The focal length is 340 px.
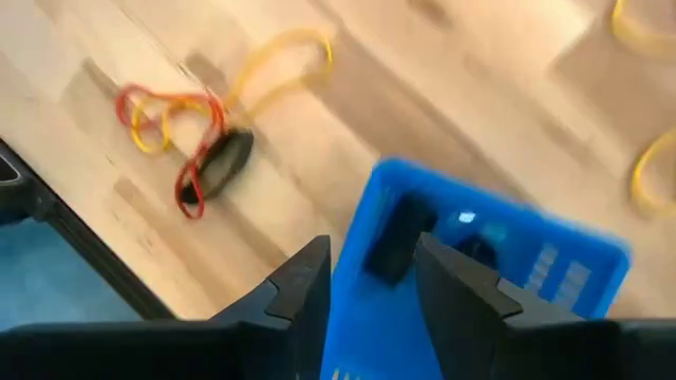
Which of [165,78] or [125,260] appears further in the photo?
[125,260]

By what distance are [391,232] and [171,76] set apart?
0.173 meters

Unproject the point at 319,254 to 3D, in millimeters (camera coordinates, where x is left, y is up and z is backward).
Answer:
(6, -16, -85)

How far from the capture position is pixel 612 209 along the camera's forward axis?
0.189m

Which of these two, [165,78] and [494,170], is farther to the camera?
[165,78]

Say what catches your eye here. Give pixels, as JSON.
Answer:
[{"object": "black band", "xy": [393, 242]}]

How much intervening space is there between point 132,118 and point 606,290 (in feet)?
0.927

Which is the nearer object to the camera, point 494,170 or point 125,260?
point 494,170

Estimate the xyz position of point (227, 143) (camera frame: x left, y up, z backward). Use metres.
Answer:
(0.072, 0.029, -0.211)

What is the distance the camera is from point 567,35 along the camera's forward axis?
0.182 metres

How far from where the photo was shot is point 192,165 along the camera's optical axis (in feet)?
0.674

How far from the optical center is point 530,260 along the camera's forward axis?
0.635 feet

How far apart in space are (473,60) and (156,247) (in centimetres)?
23.9

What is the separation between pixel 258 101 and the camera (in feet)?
0.702

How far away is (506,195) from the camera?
197mm

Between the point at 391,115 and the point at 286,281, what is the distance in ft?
0.496

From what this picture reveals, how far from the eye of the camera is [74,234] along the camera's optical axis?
0.812 feet

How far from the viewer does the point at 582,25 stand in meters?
0.180
